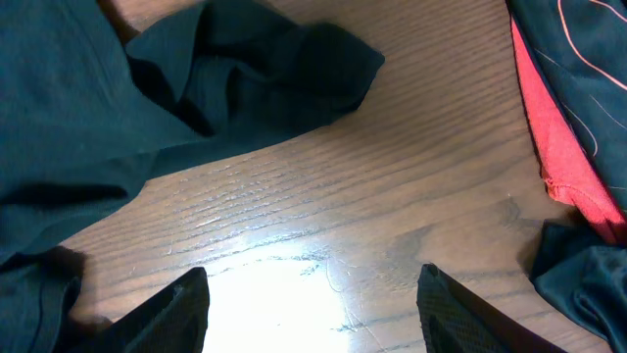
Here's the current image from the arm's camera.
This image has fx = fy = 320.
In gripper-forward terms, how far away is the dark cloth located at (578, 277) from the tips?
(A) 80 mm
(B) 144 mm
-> A
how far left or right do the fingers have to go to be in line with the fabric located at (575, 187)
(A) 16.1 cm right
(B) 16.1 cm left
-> A
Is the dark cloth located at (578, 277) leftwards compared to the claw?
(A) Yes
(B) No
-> B
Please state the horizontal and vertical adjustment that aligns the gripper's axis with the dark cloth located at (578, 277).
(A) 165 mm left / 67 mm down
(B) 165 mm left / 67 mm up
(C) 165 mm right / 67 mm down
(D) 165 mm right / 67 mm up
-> C
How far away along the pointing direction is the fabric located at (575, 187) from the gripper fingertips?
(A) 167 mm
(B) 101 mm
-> B
